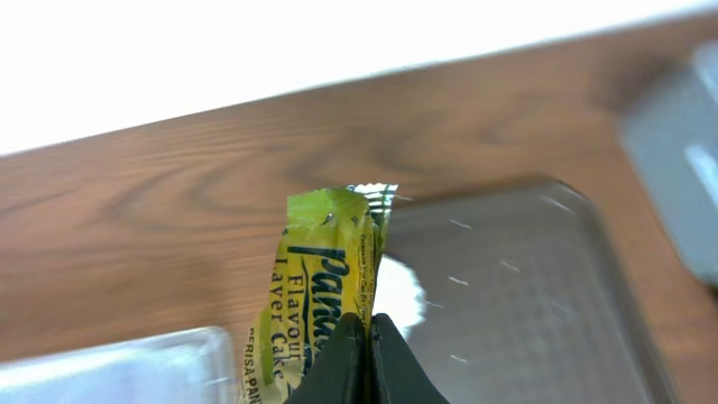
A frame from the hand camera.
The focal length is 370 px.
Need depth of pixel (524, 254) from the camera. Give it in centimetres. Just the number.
34.2
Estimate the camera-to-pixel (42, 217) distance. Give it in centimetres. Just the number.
38.1
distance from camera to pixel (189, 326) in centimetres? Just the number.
33.8
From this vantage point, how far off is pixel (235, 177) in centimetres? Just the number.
38.4
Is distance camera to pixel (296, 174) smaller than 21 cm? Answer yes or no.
No.
